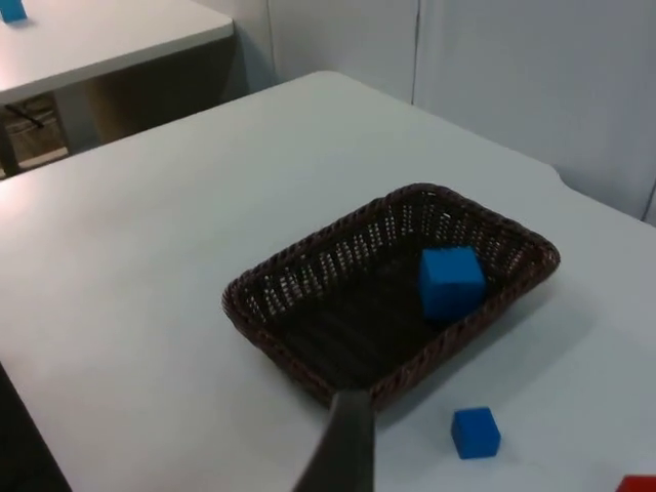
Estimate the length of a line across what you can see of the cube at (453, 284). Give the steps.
Physical size ~ 6.3 cm
Edges: (418, 287), (485, 283)
Apparent size = sqrt((485 - 418)**2 + (287 - 283)**2) = 67 px
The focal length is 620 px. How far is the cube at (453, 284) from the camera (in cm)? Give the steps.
Distance from the camera = focal length * physical size / apparent size = 620 * 6.3 / 67 = 58.3 cm
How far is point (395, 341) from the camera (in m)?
0.580
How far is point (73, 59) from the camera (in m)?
1.131
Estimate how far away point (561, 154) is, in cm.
81.1
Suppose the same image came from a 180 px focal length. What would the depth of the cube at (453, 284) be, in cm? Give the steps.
Distance from the camera = focal length * physical size / apparent size = 180 * 6.3 / 67 = 16.9 cm
